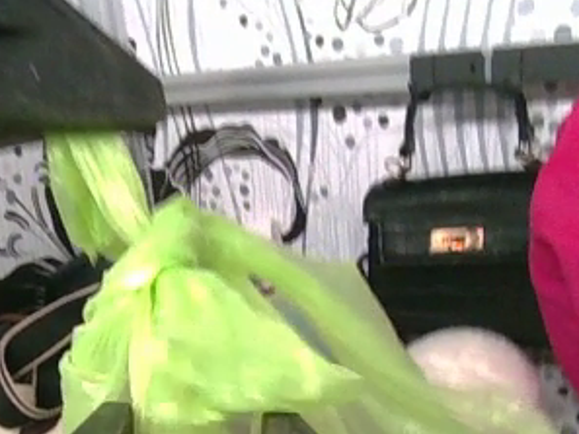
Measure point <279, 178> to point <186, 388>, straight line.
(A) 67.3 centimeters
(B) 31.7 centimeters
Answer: A
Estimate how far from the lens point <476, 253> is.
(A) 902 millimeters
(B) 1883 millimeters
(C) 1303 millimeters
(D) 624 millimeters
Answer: D
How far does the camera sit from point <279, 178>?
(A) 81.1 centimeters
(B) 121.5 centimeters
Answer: A
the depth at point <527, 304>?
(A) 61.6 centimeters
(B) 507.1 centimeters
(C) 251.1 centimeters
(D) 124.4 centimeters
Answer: A
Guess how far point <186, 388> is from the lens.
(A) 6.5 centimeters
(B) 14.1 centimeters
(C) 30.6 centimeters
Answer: B
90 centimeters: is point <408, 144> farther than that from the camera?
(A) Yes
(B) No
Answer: B
